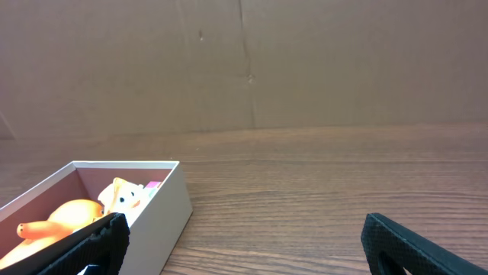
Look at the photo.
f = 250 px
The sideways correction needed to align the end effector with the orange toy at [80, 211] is 0.218 meters to the left.
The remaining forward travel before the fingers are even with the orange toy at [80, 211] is 0.184 meters.
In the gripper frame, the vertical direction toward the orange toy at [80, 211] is down.
